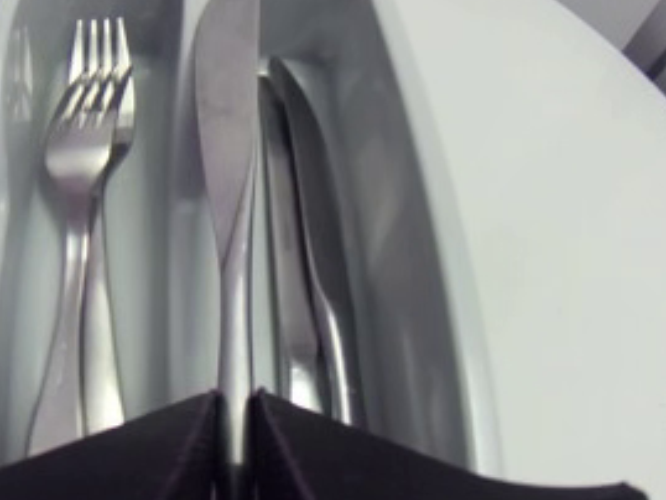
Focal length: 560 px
How much farther the steel table knife at (310, 214) is than the spot at pixel (177, 132) from the camera: 4cm.
Measured point to point, the spot at pixel (152, 246) and the steel fork at (87, 137) are 4cm apart.
Of the steel fork at (87, 137) and the spot at pixel (533, 132), the camera is closer to the steel fork at (87, 137).
The estimated depth of the spot at pixel (449, 394) from the camera is 13cm.
The estimated depth of the spot at pixel (152, 246) from the camera is 17cm.
